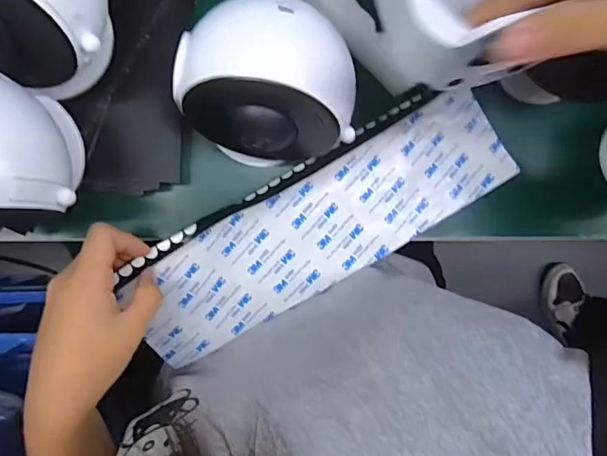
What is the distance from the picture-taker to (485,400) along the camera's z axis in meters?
0.226

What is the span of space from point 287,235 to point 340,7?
177 mm

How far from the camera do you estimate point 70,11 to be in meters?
0.230

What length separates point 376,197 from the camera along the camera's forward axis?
0.386 meters

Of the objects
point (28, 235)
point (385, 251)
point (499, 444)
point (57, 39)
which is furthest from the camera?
point (385, 251)

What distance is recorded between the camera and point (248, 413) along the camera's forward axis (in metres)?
0.272

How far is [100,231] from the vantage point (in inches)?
11.61

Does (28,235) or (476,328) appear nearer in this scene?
(476,328)

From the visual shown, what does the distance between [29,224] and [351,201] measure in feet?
0.772

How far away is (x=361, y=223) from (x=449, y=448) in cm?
19.8

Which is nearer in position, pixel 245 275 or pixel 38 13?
pixel 38 13

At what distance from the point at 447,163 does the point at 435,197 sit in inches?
1.19

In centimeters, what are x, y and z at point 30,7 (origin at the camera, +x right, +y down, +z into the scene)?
(-12.4, -10.0, 21.7)

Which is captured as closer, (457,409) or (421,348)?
(457,409)

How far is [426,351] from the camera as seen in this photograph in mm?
255

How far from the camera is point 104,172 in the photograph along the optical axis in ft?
1.091

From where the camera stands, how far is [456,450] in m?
0.217

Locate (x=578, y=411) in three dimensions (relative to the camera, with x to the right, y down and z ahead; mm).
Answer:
(126, 84, 218)

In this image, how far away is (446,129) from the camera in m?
0.392

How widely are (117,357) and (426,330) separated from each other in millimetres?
189

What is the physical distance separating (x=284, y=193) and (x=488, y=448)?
0.736 ft

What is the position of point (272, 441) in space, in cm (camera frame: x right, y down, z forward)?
(-1.6, 11.2, 25.0)

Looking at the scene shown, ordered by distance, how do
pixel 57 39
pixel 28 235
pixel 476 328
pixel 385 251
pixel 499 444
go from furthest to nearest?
pixel 385 251
pixel 28 235
pixel 476 328
pixel 57 39
pixel 499 444
